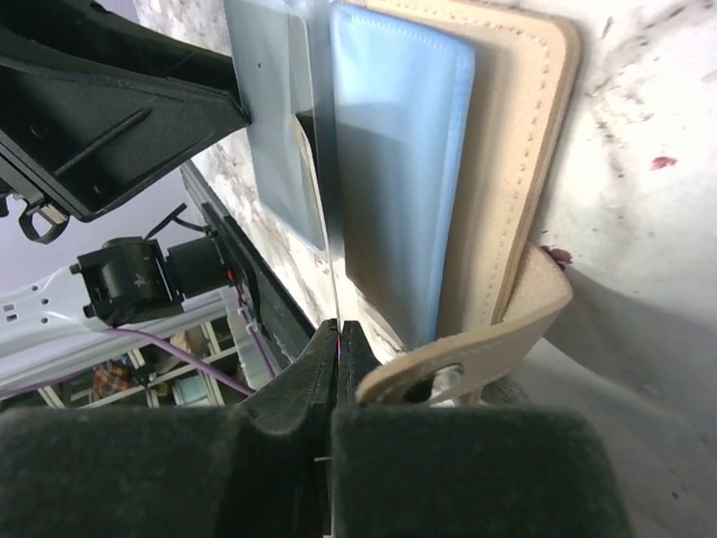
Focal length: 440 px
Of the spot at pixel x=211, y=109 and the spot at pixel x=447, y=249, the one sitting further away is the spot at pixel x=211, y=109.
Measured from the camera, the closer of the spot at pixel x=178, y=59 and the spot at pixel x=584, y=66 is the spot at pixel x=584, y=66.
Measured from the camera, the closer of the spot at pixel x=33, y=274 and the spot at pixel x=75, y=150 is the spot at pixel x=75, y=150.
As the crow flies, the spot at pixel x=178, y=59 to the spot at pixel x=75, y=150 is 60 millimetres.
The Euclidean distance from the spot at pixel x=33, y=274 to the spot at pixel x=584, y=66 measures 834 millimetres.
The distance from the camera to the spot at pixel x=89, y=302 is 426 millimetres.
